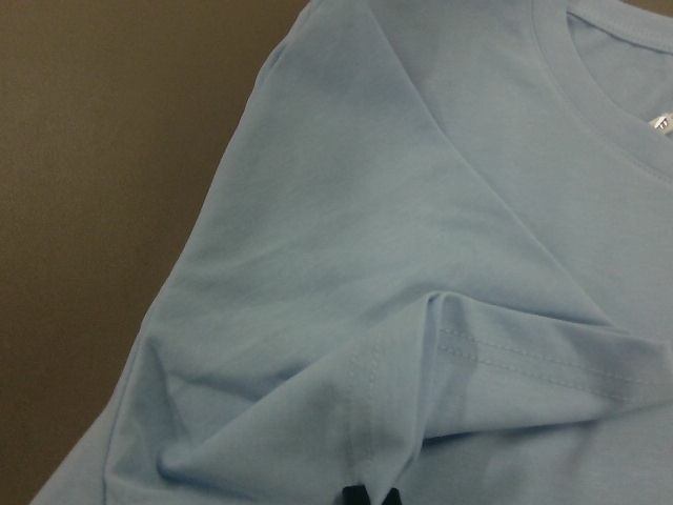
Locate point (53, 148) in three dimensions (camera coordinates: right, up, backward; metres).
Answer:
(-0.131, 0.049, -0.226)

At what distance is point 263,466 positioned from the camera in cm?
15.9

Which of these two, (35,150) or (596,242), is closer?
(596,242)

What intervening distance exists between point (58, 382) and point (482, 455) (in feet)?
0.51

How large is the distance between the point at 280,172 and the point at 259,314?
6.3cm

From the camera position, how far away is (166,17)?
26.0 centimetres

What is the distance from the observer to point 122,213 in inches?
8.23

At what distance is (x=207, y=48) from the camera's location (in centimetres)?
24.8

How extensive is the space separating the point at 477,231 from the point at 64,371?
0.542ft

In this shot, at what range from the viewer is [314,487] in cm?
15.9

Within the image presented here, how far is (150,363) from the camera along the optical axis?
6.73 inches

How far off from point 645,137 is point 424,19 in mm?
117

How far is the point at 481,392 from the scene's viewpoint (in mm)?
168

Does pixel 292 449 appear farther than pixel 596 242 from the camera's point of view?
No

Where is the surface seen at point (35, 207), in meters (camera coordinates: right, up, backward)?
(-0.131, 0.021, -0.213)

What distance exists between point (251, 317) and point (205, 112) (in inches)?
4.23

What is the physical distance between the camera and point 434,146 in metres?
0.21

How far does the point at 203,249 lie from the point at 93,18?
165 millimetres

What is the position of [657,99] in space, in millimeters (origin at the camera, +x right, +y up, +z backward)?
(144, 70, -218)

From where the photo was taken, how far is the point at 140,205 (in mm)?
210

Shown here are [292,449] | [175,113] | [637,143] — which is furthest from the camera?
[175,113]

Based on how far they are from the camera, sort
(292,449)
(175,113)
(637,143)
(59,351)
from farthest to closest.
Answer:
(175,113), (637,143), (59,351), (292,449)

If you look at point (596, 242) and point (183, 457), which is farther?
point (596, 242)
